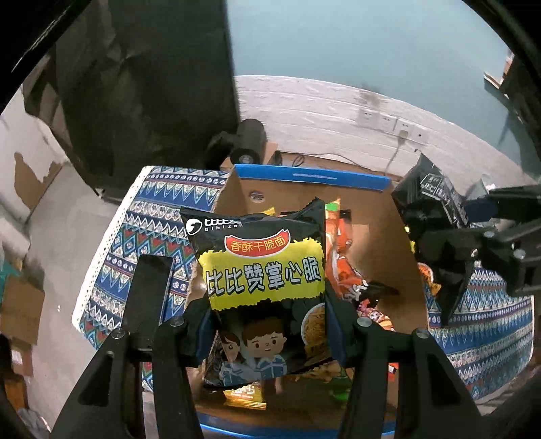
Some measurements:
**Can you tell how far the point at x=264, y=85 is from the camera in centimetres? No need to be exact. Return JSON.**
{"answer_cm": 68}

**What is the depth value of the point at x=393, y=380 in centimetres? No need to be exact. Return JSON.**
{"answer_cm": 15}

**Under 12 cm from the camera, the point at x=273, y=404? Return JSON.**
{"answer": false}

